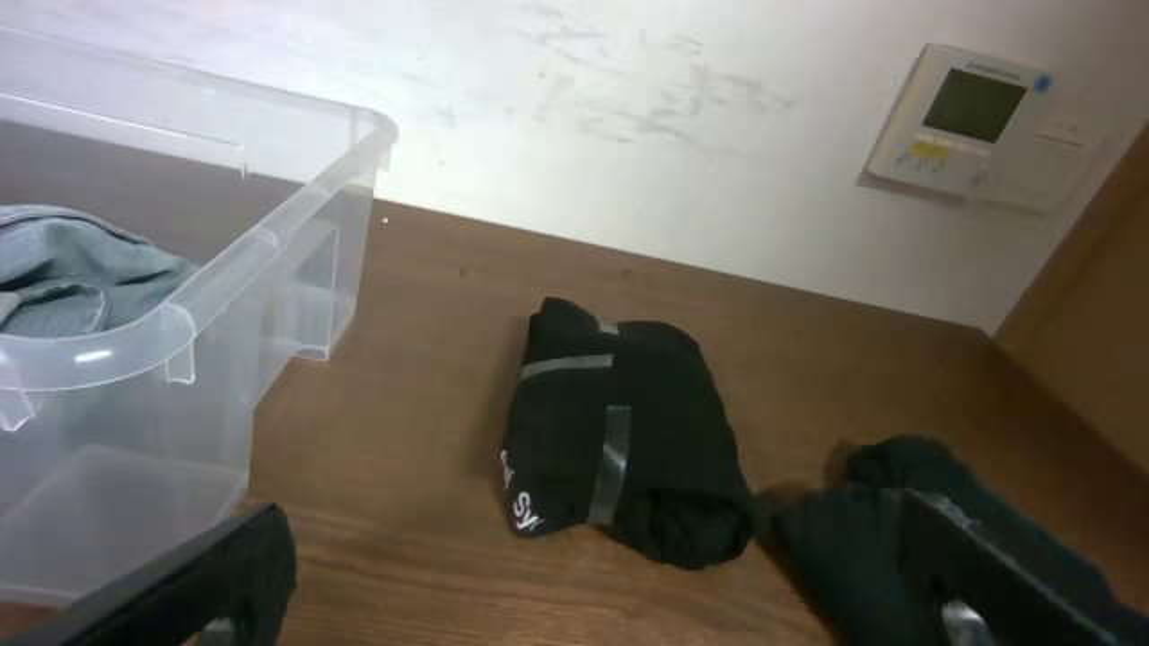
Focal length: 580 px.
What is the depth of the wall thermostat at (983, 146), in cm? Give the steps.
Real size ≈ 12.6 cm
Endpoints: (970, 196), (1005, 62)
Apparent size = √((1005 - 970)² + (196 - 62)²) = 138 px
Depth = focal length · real size / apparent size = 580 · 12.6 / 138 = 53.0 cm
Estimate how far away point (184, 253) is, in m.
0.417
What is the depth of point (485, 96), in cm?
54.6
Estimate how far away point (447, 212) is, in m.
0.608
